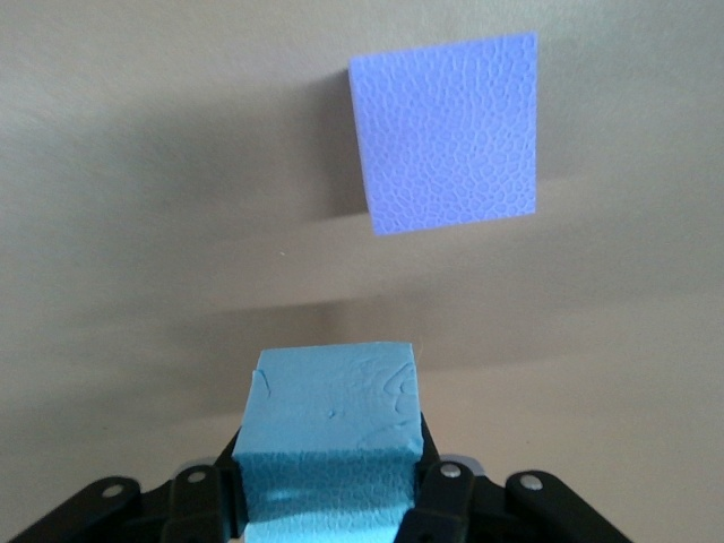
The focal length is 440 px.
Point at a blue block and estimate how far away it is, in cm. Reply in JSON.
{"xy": [446, 112], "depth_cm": 14.4}
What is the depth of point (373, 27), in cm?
18.5
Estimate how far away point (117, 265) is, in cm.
22.4
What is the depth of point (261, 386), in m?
0.148
